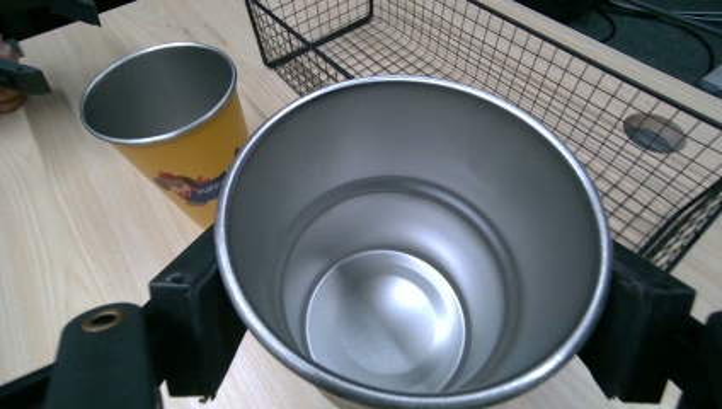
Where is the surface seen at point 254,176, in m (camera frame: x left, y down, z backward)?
(0.023, -0.006, -0.080)

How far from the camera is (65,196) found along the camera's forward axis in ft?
1.013

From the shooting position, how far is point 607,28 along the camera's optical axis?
1.488 meters

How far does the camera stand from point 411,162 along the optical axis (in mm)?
102

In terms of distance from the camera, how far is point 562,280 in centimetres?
7.6

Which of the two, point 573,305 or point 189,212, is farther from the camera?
point 189,212

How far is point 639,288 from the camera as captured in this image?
0.062m

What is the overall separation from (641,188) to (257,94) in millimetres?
347

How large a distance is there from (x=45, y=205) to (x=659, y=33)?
197.0cm

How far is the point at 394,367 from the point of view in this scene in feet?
0.344

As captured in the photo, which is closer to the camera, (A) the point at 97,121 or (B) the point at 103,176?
(A) the point at 97,121

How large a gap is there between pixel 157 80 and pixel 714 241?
39.8 centimetres

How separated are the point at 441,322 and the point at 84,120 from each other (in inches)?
8.11

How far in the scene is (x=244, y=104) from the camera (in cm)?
36.3

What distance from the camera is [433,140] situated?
96 mm

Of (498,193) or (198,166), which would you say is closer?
(498,193)

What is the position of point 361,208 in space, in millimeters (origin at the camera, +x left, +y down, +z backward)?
(0, 1, -114)

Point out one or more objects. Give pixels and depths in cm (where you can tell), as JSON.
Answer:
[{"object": "steel cup", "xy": [409, 247], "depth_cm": 12.3}, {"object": "yellow cup", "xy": [171, 128]}]
